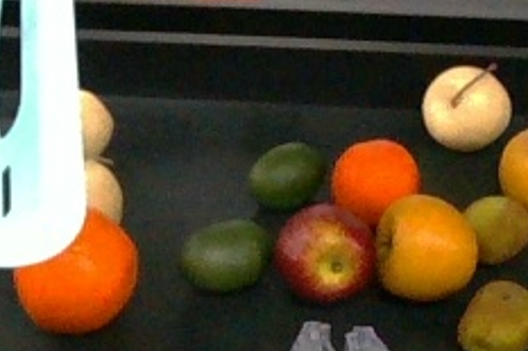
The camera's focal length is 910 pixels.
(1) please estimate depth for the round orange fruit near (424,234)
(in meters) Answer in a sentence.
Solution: Looking through the camera, the round orange fruit near (424,234) is about 0.723 m away.
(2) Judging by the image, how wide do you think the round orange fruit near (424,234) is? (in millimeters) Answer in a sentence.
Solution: The real-world width of the round orange fruit near (424,234) is close to 80 mm.
